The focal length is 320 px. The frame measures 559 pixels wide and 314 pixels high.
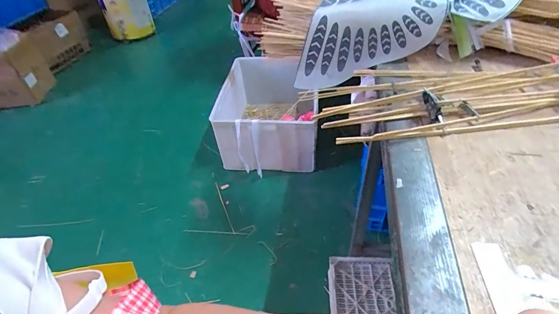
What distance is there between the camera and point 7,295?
189 millimetres

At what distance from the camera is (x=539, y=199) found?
390mm

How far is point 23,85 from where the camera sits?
64.49 inches

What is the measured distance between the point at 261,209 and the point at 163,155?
0.680m

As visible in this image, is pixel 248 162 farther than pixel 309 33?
Yes

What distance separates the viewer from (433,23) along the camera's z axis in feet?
1.979

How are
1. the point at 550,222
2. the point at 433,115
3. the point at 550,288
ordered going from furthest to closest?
the point at 433,115
the point at 550,222
the point at 550,288

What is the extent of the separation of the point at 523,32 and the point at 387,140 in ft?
1.291

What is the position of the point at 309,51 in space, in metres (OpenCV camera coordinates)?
(0.063, -0.222, 0.666)

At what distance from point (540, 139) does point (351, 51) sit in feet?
1.170

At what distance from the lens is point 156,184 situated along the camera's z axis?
5.592ft

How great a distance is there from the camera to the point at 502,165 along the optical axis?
0.436 meters

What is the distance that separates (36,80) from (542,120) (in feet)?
6.782

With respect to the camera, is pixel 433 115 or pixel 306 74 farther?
pixel 306 74

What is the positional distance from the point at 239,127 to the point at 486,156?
0.897 m

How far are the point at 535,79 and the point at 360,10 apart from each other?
0.322 metres

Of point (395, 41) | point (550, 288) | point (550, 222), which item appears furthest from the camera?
point (395, 41)

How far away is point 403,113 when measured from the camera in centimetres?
51.9

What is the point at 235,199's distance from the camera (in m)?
1.336

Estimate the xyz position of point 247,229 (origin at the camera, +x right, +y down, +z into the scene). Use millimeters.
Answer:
(-116, 266, 1169)

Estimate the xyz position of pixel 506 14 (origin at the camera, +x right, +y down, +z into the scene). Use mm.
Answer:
(418, -264, 586)

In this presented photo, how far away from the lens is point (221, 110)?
1391mm

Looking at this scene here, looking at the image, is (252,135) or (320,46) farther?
(252,135)
